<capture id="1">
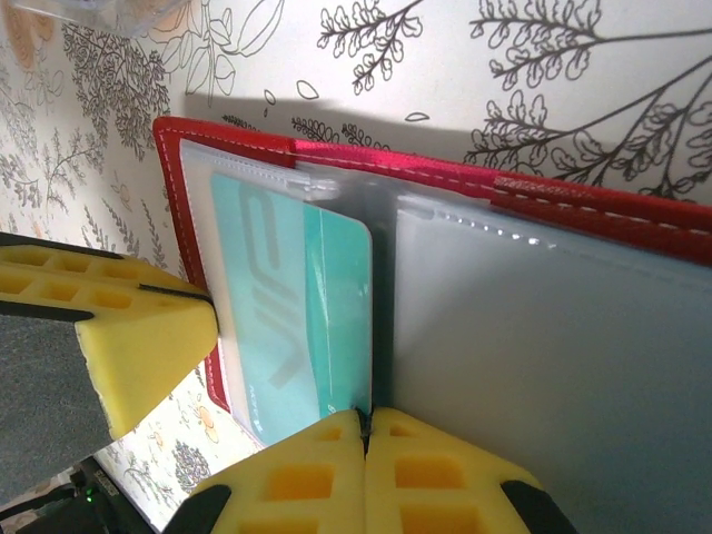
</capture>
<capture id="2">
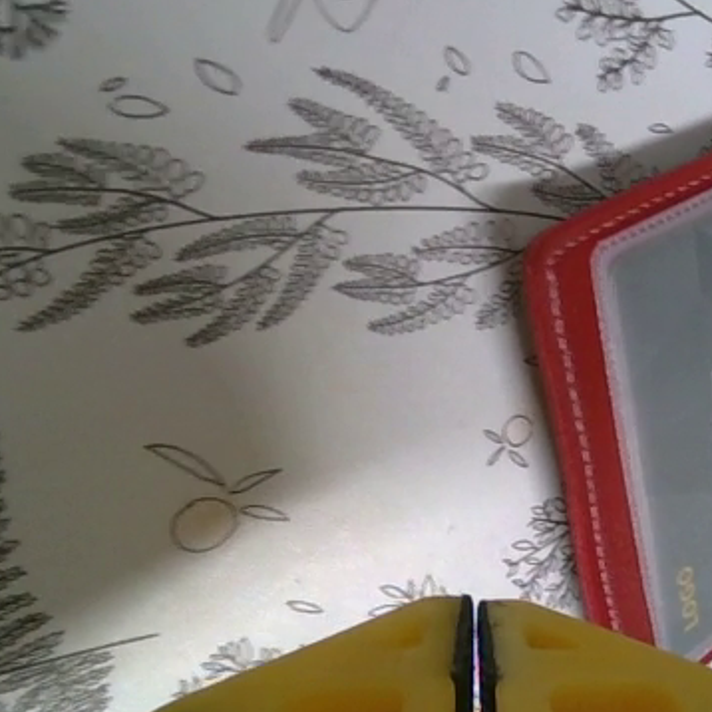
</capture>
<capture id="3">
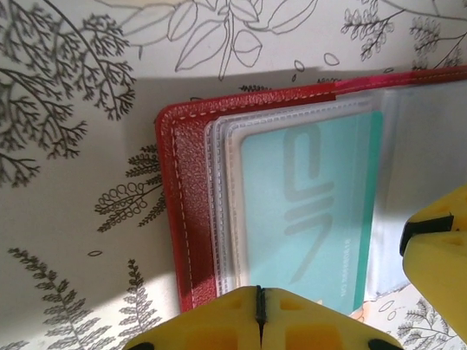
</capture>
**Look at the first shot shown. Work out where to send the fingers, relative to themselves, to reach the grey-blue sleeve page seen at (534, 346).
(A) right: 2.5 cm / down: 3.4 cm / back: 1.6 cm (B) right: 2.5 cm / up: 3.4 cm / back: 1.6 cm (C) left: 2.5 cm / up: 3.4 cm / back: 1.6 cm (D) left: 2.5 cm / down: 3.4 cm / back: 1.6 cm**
B

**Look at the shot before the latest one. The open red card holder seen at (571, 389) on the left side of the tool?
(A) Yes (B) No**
B

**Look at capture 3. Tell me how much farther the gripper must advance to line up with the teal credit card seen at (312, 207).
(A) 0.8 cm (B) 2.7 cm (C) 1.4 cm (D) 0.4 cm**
B

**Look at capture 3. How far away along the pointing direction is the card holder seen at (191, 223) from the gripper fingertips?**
1.0 cm

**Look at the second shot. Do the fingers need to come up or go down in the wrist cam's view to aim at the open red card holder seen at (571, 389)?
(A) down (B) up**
B

